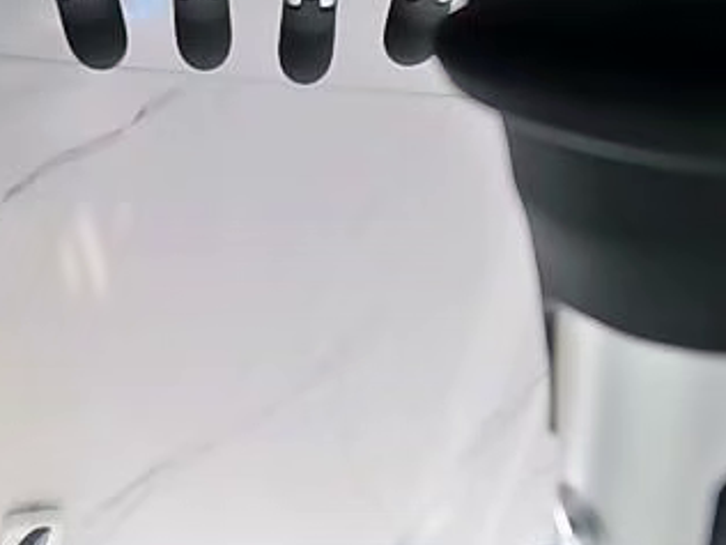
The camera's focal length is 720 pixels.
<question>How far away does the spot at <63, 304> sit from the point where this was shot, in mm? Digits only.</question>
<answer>774</answer>
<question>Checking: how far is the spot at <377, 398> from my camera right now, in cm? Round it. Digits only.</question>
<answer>106</answer>
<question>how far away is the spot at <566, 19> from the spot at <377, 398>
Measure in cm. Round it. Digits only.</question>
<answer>102</answer>
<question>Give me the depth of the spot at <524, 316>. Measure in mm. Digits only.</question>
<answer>1103</answer>
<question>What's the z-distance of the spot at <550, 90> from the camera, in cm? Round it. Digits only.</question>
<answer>6</answer>
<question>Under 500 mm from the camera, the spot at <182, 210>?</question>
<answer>no</answer>
